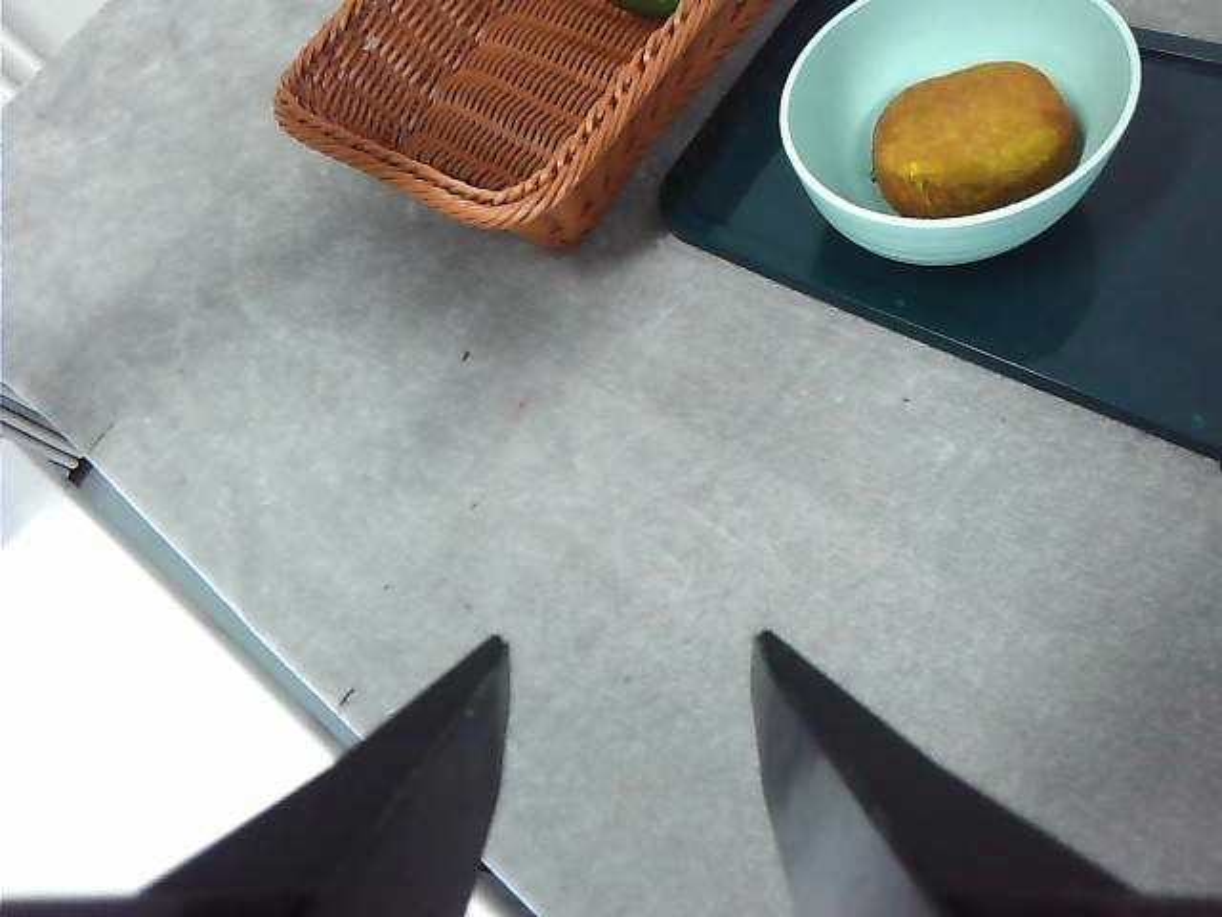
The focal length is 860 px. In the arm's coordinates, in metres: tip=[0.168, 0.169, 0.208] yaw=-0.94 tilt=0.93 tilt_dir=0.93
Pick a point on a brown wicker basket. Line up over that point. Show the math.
Brown wicker basket: at (516, 96)
Spot straight below the gripper: (831, 813)
Offset right in the image ≈ -0.123 m
Offset up in the image ≈ 0.349 m
Image right, in the arm's axes = (cos(yaw), sin(yaw)) = (cos(-0.94), sin(-0.94)) = (0.590, -0.808)
Image up, in the arm's axes = (-sin(yaw), cos(yaw)) = (0.808, 0.590)
Move = offset right × image right + offset up × image up = -0.123 × (0.590, -0.808) + 0.349 × (0.808, 0.590) = (0.209, 0.305) m
Target = tip + move = (0.168, 0.169) + (0.209, 0.305) = (0.377, 0.474) m
Distance to move = √(0.209² + 0.305²) = 0.370 m
Lined up already (within 0.02 m)? 0.370 ≥ 0.02, so no
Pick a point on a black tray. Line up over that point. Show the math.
Black tray: at (1070, 325)
Spot straight below the gripper: (831, 813)
Offset right in the image ≈ 0.103 m
Offset up in the image ≈ 0.161 m
Image right, in the arm's axes = (cos(yaw), sin(yaw)) = (cos(-0.94), sin(-0.94)) = (0.590, -0.808)
Image up, in the arm's axes = (-sin(yaw), cos(yaw)) = (0.808, 0.590)
Move = offset right × image right + offset up × image up = 0.103 × (0.590, -0.808) + 0.161 × (0.808, 0.590) = (0.191, 0.012) m
Target = tip + move = (0.168, 0.169) + (0.191, 0.012) = (0.359, 0.181) m
Distance to move = √(0.191² + 0.012²) = 0.191 m
Lined up already (within 0.02 m)? 0.191 ≥ 0.02, so no
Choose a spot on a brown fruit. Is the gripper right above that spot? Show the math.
Brown fruit: at (974, 138)
Spot straight below the gripper: (831, 813)
Offset right in the image ≈ 0.080 m
Offset up in the image ≈ 0.215 m
Image right, in the arm's axes = (cos(yaw), sin(yaw)) = (cos(-0.94), sin(-0.94)) = (0.590, -0.808)
Image up, in the arm's axes = (-sin(yaw), cos(yaw)) = (0.808, 0.590)
Move = offset right × image right + offset up × image up = 0.080 × (0.590, -0.808) + 0.215 × (0.808, 0.590) = (0.221, 0.062) m
Target = tip + move = (0.168, 0.169) + (0.221, 0.062) = (0.389, 0.231) m
Distance to move = √(0.221² + 0.062²) = 0.230 m
Lined up (within 0.02 m)? 0.230 ≥ 0.02, so no
